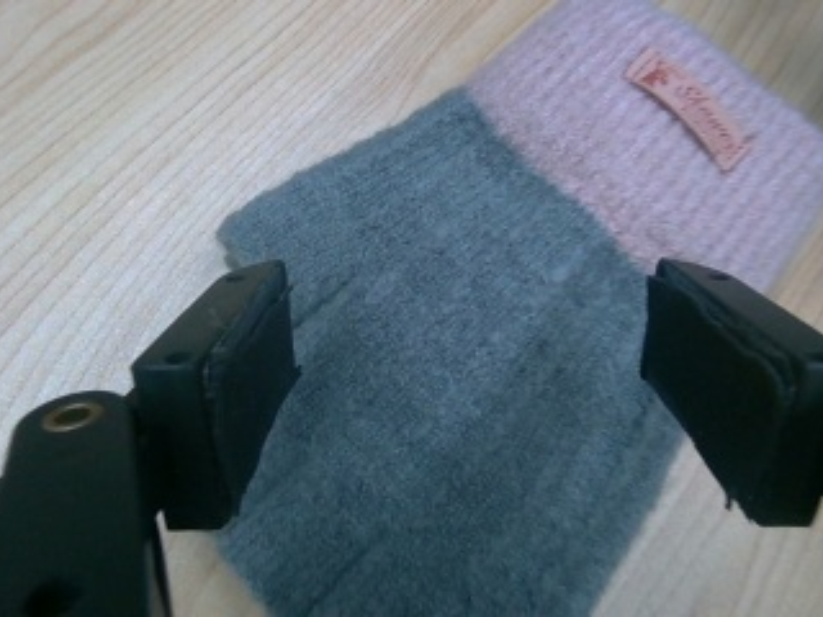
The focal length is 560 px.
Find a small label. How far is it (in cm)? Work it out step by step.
Position in the image: (669, 83)
Edges: (639, 57), (742, 157)
Size in the image = √((742 - 639)² + (157 - 57)²) = 144 px
Real size ≈ 3.2 cm
Distance from the camera = focal length · real size / size in the image = 560 · 3.2 / 144 = 12.4 cm
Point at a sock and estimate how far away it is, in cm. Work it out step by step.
Position in the image: (471, 443)
Edges: (263, 195), (677, 429)
Size in the image = √((677 - 263)² + (429 - 195)²) = 476 px
Real size ≈ 10.2 cm
Distance from the camera = focal length · real size / size in the image = 560 · 10.2 / 476 = 12.0 cm
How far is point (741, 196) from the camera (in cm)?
12.1
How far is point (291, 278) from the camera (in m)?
0.115
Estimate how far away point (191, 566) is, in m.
0.117
